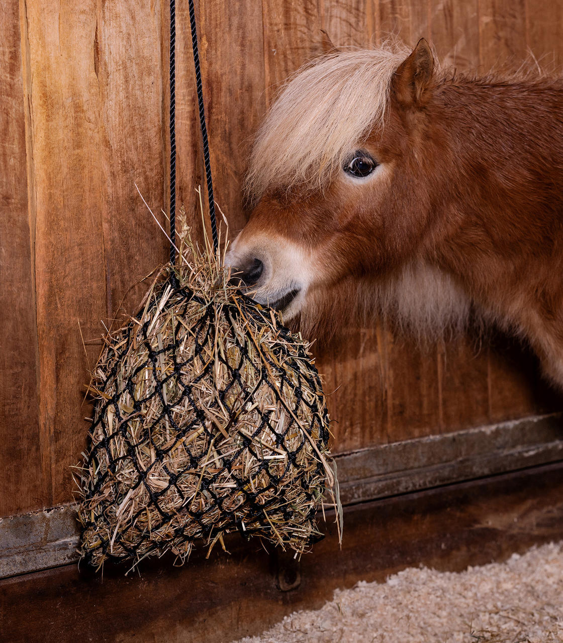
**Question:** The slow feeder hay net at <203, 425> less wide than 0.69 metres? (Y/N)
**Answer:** Y

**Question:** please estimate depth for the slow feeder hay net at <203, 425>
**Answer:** 1.20 metres

